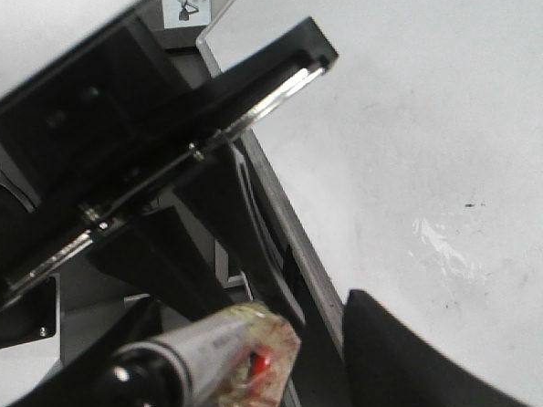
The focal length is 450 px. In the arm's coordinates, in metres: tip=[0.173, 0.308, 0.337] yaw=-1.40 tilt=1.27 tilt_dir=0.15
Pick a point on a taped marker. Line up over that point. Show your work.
Taped marker: at (214, 346)
Going straight down, the gripper lands at: (257, 325)
Gap right in the image ≈ -0.010 m
Gap up in the image ≈ -0.022 m
Image right, in the arm's axes = (cos(yaw), sin(yaw)) = (cos(-1.40), sin(-1.40)) = (0.170, -0.985)
Image up, in the arm's axes = (-sin(yaw), cos(yaw)) = (0.985, 0.170)
Move = gap right * image right + gap up * image up = -0.010 * (0.170, -0.985) + (-0.022) * (0.985, 0.170) = (-0.023, 0.006) m
New position = tip + move = (0.173, 0.308) + (-0.023, 0.006) = (0.150, 0.314) m
Distance to move = sqrt((-0.023)^2 + 0.006^2) = 0.024 m
Lined up already (within 0.02 m)? 0.024 >= 0.02, so no
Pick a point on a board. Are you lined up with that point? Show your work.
Board: at (433, 132)
Going straight down, the gripper lands at: (257, 325)
Gap right in the image ≈ 0.158 m
Gap up in the image ≈ 0.257 m
Image right, in the arm's axes = (cos(yaw), sin(yaw)) = (cos(-1.40), sin(-1.40)) = (0.170, -0.985)
Image up, in the arm's axes = (-sin(yaw), cos(yaw)) = (0.985, 0.170)
Move = gap right * image right + gap up * image up = 0.158 * (0.170, -0.985) + 0.257 * (0.985, 0.170) = (0.280, -0.112) m
New position = tip + move = (0.173, 0.308) + (0.280, -0.112) = (0.453, 0.196) m
Distance to move = sqrt(0.280^2 + (-0.112)^2) = 0.302 m
Lined up (within 0.02 m)? 0.302 >= 0.02, so no
